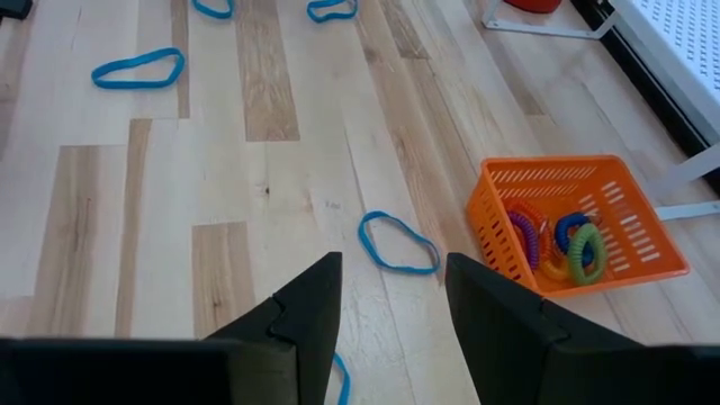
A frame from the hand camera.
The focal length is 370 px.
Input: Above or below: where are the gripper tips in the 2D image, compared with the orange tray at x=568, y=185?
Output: Below.
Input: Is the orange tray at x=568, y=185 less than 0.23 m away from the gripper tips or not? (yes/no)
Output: No.
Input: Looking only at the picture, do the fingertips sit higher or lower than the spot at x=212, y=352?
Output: Higher.
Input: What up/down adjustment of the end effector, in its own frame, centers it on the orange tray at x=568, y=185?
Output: 0.047 m down.
